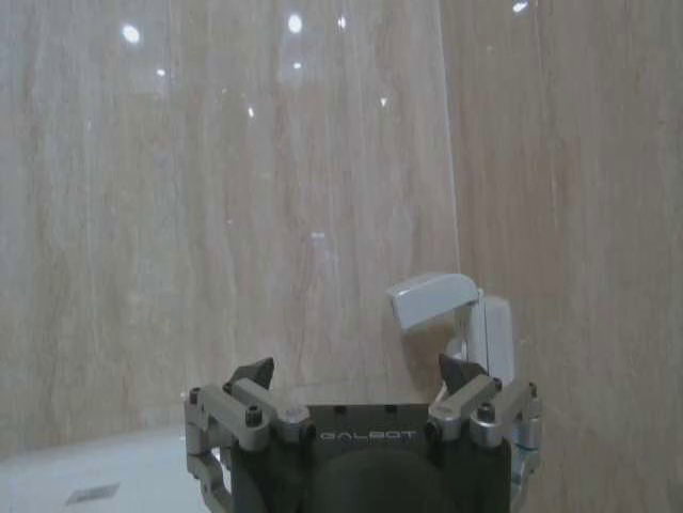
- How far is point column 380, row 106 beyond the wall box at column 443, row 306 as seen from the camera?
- 6.9 in.
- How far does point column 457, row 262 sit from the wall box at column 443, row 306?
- 6.9 in.
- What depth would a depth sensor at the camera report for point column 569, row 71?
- 12.7 in.
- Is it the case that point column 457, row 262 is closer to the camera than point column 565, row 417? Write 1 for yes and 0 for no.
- 0
